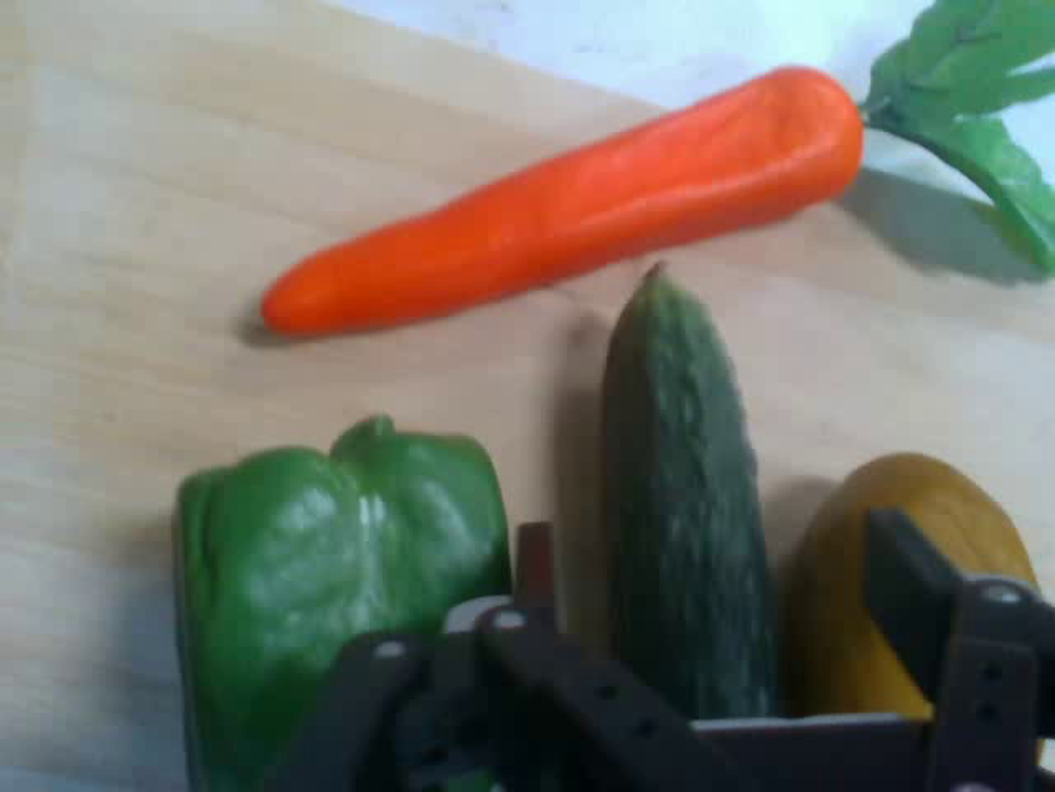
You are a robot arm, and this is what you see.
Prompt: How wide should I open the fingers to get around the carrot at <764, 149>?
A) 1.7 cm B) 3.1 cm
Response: B

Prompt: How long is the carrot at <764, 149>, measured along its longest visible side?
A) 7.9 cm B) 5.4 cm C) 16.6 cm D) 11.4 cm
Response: C

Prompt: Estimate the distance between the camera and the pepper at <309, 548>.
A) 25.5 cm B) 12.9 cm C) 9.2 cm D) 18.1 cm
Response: D

